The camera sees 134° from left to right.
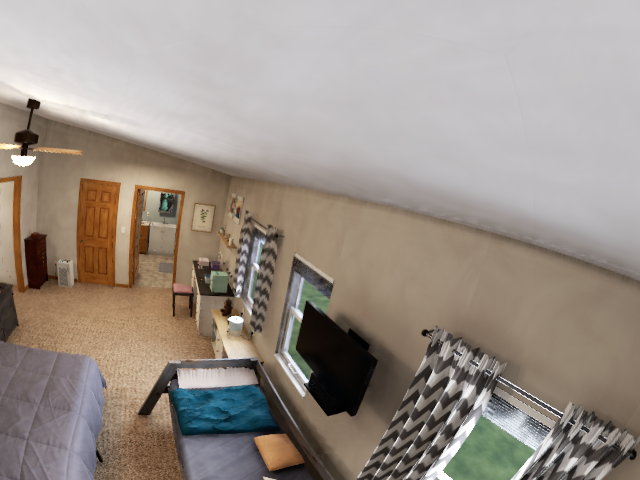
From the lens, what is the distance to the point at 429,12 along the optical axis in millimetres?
145

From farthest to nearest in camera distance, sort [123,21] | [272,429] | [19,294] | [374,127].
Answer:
[19,294]
[272,429]
[374,127]
[123,21]

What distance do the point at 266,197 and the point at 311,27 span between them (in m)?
3.042

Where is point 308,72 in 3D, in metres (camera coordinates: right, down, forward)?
(-0.015, -0.224, 0.318)

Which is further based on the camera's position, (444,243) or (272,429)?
(272,429)

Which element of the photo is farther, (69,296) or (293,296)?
(69,296)

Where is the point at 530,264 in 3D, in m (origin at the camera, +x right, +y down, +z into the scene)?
(0.769, 0.090, 0.788)

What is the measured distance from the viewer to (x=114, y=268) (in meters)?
4.327

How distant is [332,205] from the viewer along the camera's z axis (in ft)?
6.406

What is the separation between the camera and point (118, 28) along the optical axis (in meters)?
0.242

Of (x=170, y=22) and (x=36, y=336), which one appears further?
(x=36, y=336)

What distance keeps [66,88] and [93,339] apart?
369.5cm

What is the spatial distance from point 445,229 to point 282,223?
180.8 cm

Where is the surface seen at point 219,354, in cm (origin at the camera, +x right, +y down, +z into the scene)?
(-129.5, 147.6, 314.5)

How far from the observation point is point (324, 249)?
6.512 ft

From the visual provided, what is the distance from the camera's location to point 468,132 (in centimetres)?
31.4

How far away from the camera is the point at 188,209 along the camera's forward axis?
4.880 metres

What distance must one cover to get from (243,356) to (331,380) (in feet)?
5.781

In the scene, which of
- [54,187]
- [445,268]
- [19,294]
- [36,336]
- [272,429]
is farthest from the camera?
[54,187]

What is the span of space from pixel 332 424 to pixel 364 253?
1259 mm

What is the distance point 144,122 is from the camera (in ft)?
3.808

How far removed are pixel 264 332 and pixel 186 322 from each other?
214.5 centimetres

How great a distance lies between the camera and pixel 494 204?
1.895ft
